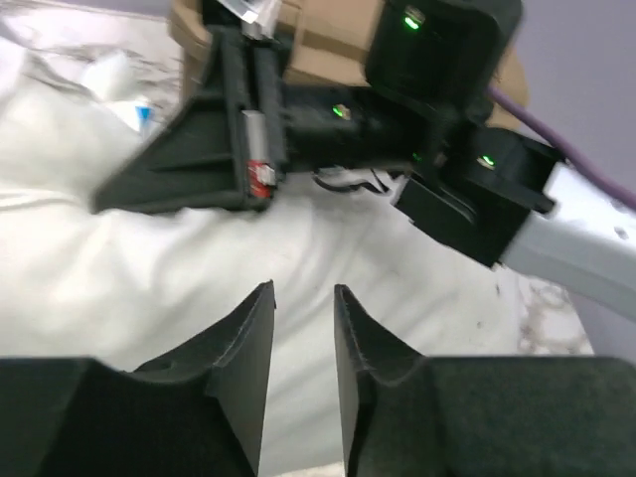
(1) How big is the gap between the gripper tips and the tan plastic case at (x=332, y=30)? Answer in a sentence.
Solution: I estimate 34.7 centimeters.
